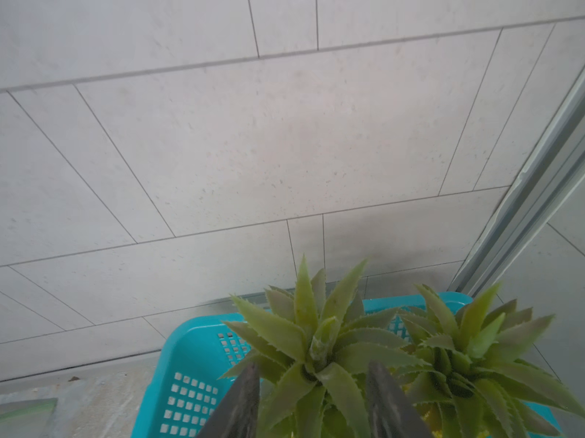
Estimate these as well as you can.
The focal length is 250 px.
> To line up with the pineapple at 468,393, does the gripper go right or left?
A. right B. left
A.
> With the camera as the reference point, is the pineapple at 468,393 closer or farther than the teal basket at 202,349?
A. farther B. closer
B.
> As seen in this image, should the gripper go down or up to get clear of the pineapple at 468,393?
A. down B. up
B.
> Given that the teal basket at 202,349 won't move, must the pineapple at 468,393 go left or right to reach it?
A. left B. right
A.
